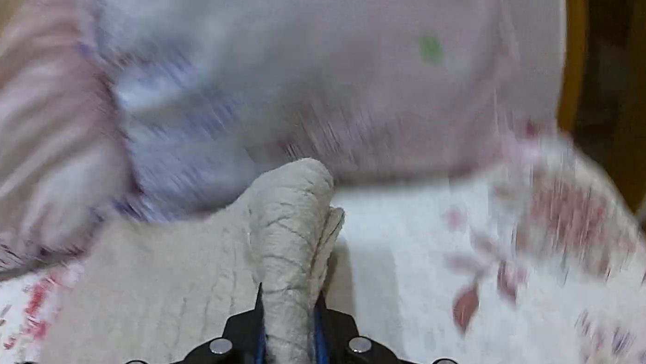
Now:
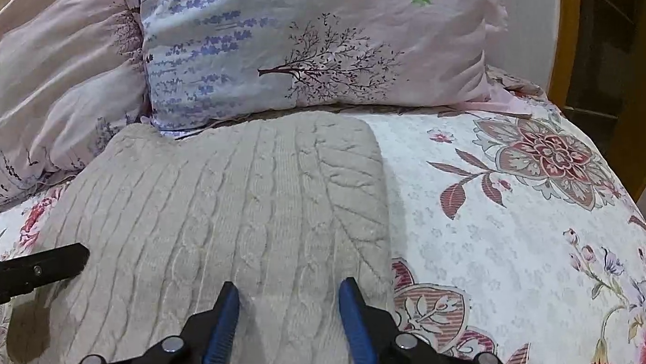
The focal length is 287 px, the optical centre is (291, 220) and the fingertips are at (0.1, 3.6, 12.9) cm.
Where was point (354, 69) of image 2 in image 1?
[356, 141]
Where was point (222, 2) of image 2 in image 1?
[200, 76]
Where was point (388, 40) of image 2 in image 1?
[392, 106]
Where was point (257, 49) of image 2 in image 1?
[245, 130]
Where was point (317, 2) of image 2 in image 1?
[309, 69]
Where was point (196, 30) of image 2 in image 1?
[175, 109]
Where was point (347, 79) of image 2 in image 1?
[348, 153]
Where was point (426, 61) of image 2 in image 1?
[434, 122]
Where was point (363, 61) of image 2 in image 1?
[364, 130]
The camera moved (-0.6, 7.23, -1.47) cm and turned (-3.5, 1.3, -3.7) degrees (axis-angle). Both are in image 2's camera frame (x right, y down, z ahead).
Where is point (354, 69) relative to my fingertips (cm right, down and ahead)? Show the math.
In image 1: (356, 141)
Lens distortion: too large to triangulate
Estimated depth ~ 24.3 cm
Right of the camera ~ 6.0 cm
Down from the camera ~ -14.5 cm
From the fingertips = (right, down, depth) - fingertips = (6.0, -14.5, 24.3) - (0.1, 3.6, 12.9) = (5.9, -18.1, 11.4) cm
Would the fingertips close on that exact spot? no
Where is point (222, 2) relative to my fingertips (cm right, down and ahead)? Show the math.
In image 1: (200, 76)
Lens distortion: too large to triangulate
Estimated depth ~ 20.6 cm
Right of the camera ~ -6.5 cm
Down from the camera ~ -20.5 cm
From the fingertips = (right, down, depth) - fingertips = (-6.5, -20.5, 20.6) - (0.1, 3.6, 12.9) = (-6.6, -24.1, 7.7) cm
Would the fingertips close on that exact spot? no
